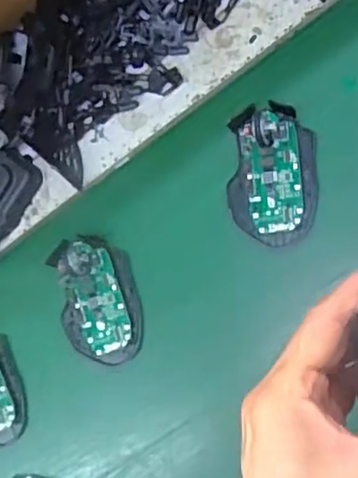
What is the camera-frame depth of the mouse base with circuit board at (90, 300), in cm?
56.3
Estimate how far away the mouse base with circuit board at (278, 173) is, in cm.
52.8
